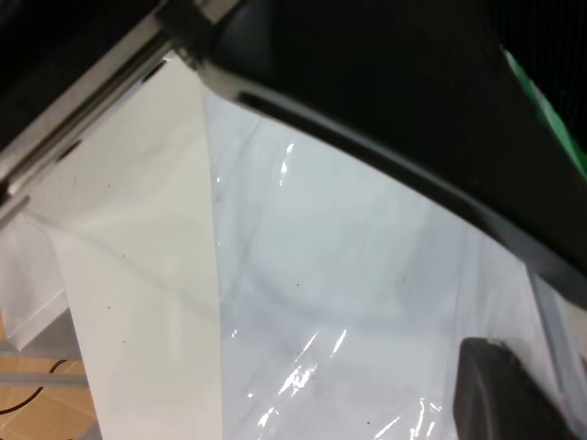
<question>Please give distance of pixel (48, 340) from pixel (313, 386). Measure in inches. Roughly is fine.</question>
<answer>Looks like 43 in.</answer>
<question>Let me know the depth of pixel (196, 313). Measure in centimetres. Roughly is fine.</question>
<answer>It's about 31 cm away.</answer>
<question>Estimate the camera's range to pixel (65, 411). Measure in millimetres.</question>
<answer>1533 mm.</answer>
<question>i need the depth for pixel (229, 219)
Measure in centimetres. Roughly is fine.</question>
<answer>Estimated at 31 cm.</answer>
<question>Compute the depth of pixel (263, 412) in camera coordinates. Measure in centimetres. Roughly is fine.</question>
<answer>It's 27 cm away.</answer>
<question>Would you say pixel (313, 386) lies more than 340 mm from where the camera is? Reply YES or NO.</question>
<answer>NO.</answer>
